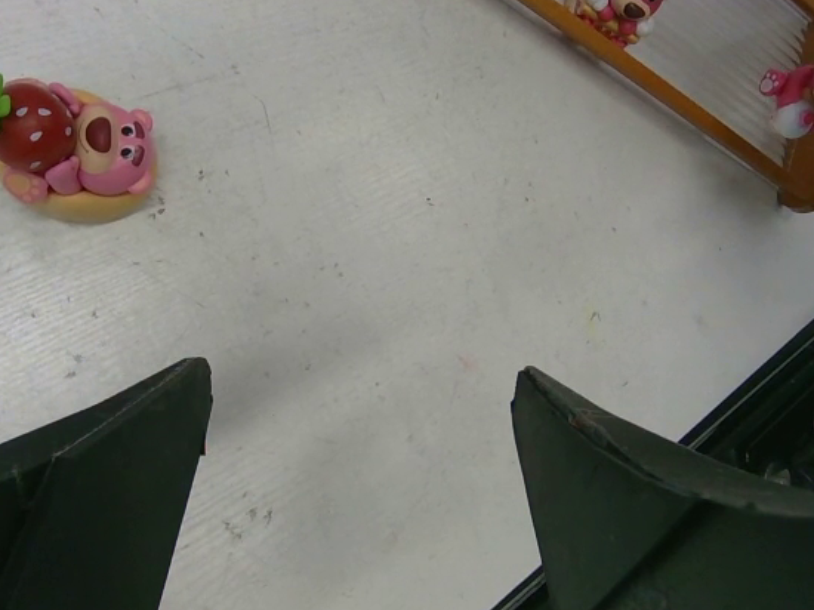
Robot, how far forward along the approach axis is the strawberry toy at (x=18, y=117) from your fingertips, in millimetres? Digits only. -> 93
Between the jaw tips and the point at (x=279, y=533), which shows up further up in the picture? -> the jaw tips
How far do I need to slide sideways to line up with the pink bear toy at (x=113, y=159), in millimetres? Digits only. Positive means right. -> -101
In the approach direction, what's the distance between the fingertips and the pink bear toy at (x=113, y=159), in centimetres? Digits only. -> 11
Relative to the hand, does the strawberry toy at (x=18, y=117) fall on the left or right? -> left
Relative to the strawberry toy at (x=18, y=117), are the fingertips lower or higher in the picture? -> lower
